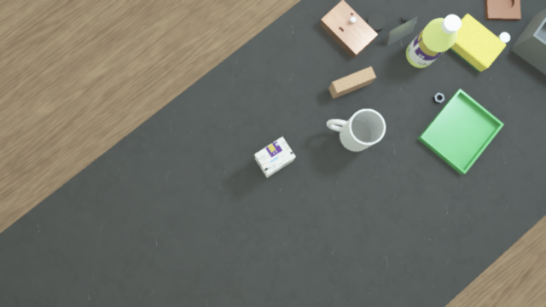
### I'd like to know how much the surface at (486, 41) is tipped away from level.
0°

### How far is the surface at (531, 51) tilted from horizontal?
90°

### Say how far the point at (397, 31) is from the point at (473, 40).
15.9 centimetres

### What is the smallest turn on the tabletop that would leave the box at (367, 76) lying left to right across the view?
23°

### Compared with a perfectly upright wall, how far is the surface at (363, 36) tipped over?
90°

